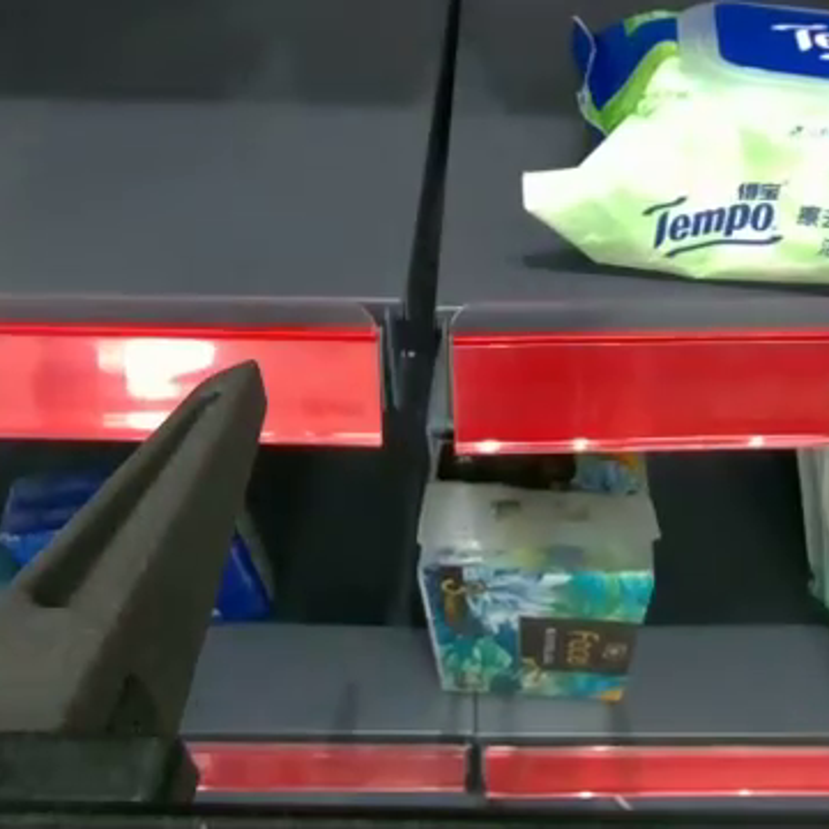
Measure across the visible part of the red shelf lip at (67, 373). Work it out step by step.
True size ≈ 3.9 cm
Opposite edges: (67, 325), (67, 438)
Apparent size = 438 - 325 = 113 px
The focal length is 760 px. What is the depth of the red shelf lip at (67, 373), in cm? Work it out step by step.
Depth = focal length · true size / apparent size = 760 · 3.9 / 113 = 26.2 cm
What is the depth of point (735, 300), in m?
0.235
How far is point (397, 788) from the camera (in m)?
0.572
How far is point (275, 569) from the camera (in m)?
0.647
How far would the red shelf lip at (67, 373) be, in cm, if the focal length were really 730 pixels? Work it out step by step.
Depth = focal length · true size / apparent size = 730 · 3.9 / 113 = 25.2 cm
